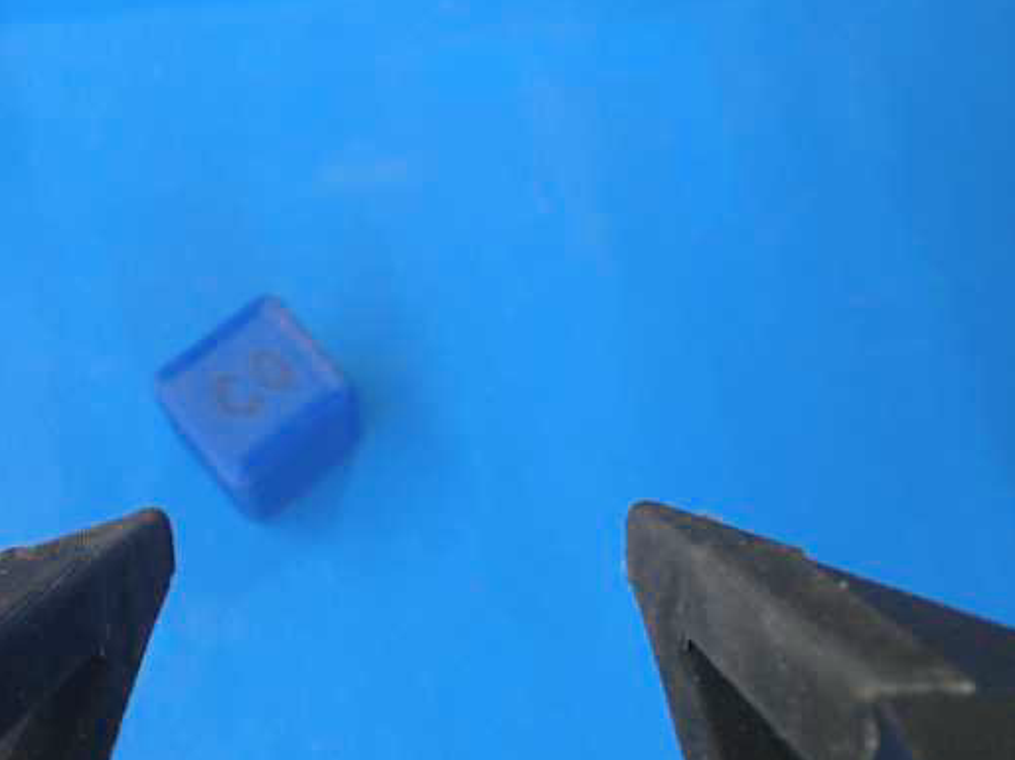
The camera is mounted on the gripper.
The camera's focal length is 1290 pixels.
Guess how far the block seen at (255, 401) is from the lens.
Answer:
0.336 m
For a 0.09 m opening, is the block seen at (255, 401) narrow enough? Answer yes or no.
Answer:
yes
